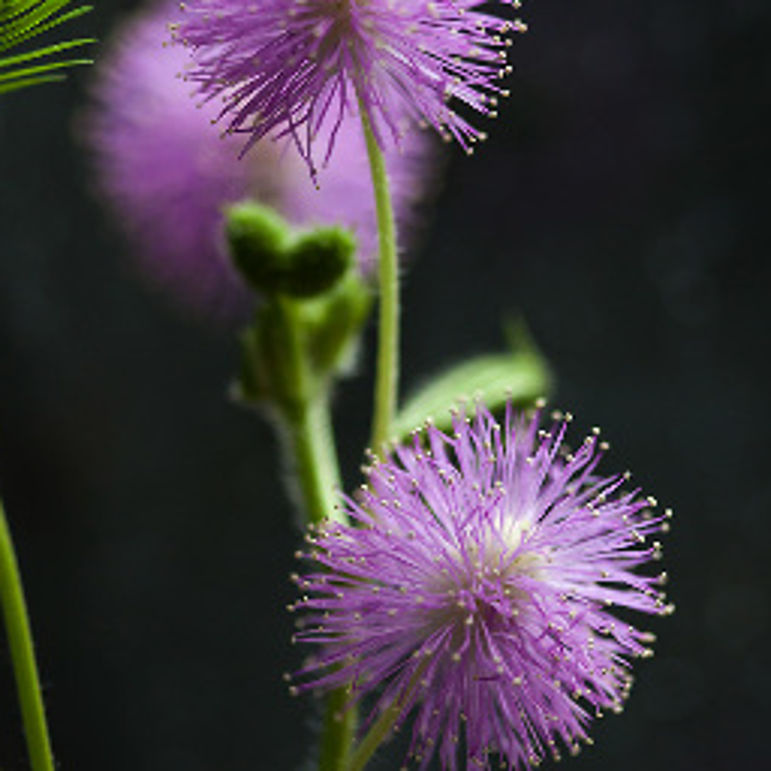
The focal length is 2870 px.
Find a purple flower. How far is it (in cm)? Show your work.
Position in the image: (483, 591)
Endpoints: (365, 694), (624, 477)
Size in the image = √((624 − 365)² + (694 − 477)²) = 338 px
Physical size ≈ 1.8 cm
Distance from the camera = focal length × physical size / size in the image = 2870 × 1.8 / 338 = 15.3 cm
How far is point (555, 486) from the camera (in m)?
0.158
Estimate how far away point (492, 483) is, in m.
0.157
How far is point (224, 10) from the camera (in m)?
0.157
